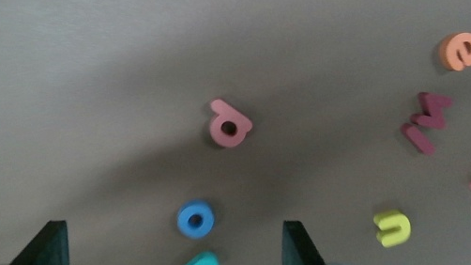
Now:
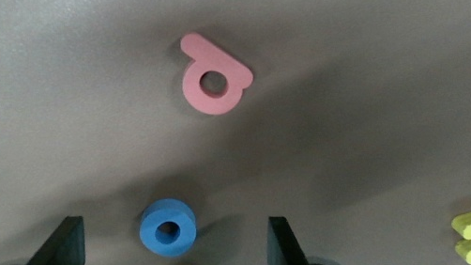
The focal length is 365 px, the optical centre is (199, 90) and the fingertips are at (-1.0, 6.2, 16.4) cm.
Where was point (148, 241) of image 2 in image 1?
[182, 227]
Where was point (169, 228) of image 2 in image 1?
[196, 219]
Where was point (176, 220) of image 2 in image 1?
[201, 214]
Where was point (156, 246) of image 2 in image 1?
[187, 231]
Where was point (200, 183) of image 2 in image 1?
[217, 190]
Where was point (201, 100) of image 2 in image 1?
[220, 137]
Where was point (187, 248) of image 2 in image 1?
[207, 233]
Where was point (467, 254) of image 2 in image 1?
[382, 240]
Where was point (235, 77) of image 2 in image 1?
[241, 125]
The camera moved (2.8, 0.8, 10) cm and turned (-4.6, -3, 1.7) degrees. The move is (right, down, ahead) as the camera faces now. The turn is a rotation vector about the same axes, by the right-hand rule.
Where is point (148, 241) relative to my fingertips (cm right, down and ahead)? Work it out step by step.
Match in image 1: (182, 227)
Lens distortion: small
With the camera's turn undone = (182, 227) rotated by (4.6, 3, -1.7) degrees = (205, 195)
Parallax in x = 205 - 148 = 57 px
Pixels from centre = 205 - 199 = 6 px
Depth = (focal length × move right - pixels from centre × move ahead) / parallax = (365 × 2.8 - 6 × 10) / 57 = (1022 - 60) / 57 = 962 / 57 = 16.9 cm
Right of the camera = (x - centre x) × depth / focal length = (148 - 199) × 16.9 / 365 = -2.4 cm
Down from the camera = (y - centre y) × depth / focal length = (241 - 90) × 16.9 / 365 = 7.0 cm
From the fingertips = (right, down, depth) - fingertips = (-2.4, 7.0, 16.9) - (-1.0, 6.2, 16.4) = (-1.4, 0.8, 0.5) cm
Between the fingers? yes
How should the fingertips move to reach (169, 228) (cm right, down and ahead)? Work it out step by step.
Match in image 1: (196, 219)
Lens distortion: small
With the camera's turn undone = (196, 219) rotated by (4.6, 3, -1.7) degrees = (218, 187)
Parallax in x = 218 - 169 = 49 px
Pixels from centre = 218 - 199 = 19 px
Depth = (focal length × move right - pixels from centre × move ahead) / parallax = (365 × 2.8 - 19 × 10) / 49 = (1022 - 190) / 49 = 832 / 49 = 17.0 cm
Right of the camera = (x - centre x) × depth / focal length = (169 - 199) × 17.0 / 365 = -1.4 cm
Down from the camera = (y - centre y) × depth / focal length = (228 - 90) × 17.0 / 365 = 6.4 cm
From the fingertips = (right, down, depth) - fingertips = (-1.4, 6.4, 17.0) - (-1.0, 6.2, 16.4) = (-0.4, 0.2, 0.6) cm
Between the fingers? yes
